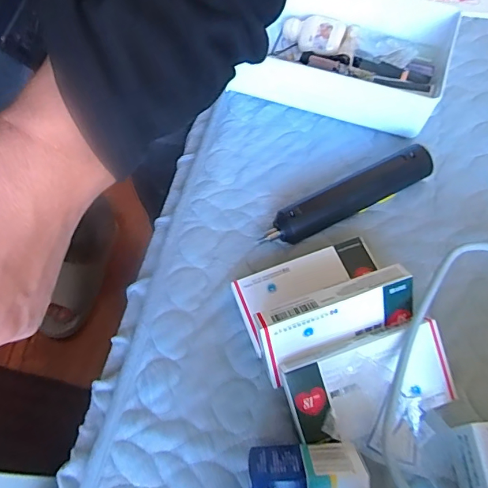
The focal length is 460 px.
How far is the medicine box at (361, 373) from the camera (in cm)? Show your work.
Edges: (288, 404), (446, 356)
True size ~ 12.4 cm
Size in pixels = sqrt((446 - 288)**2 + (404 - 356)**2) = 165 px
Distance from the camera = focal length * true size / size in pixels = 460 * 12.4 / 165 = 34.6 cm
